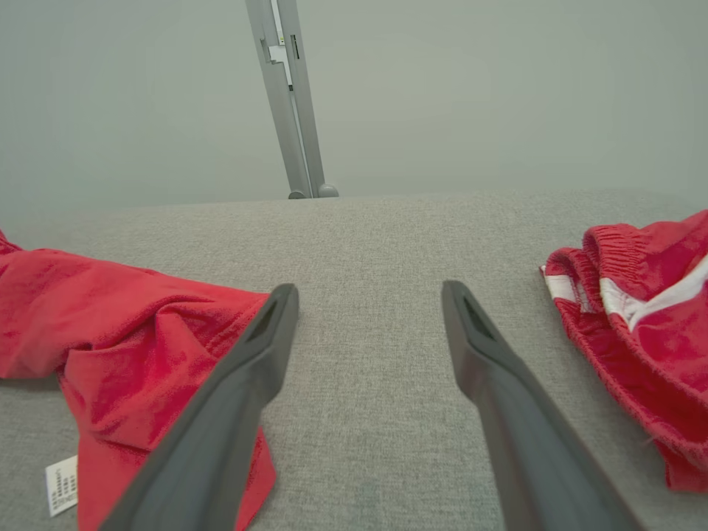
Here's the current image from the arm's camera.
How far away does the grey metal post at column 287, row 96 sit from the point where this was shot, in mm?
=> It's about 631 mm away.
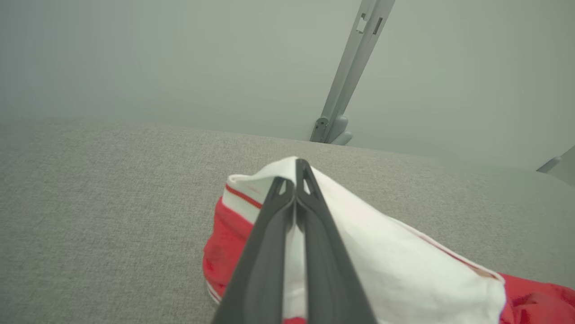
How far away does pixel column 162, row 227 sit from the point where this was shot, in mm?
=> It's about 188 mm away.
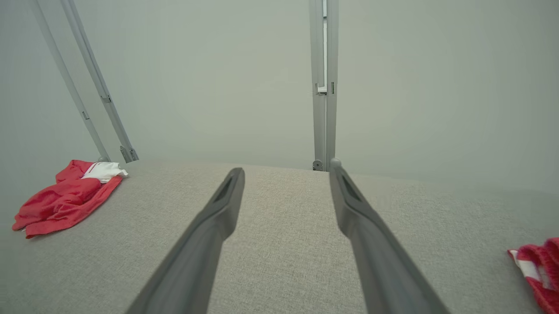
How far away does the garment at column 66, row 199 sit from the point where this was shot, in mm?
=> It's about 391 mm away.
